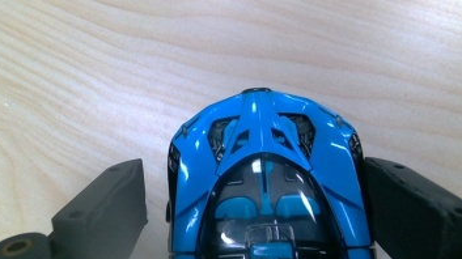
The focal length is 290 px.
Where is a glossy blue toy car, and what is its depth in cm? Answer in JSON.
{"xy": [271, 245], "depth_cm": 7.1}
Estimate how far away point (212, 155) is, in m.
0.08
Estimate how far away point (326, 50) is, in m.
0.14
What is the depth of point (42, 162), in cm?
13.1
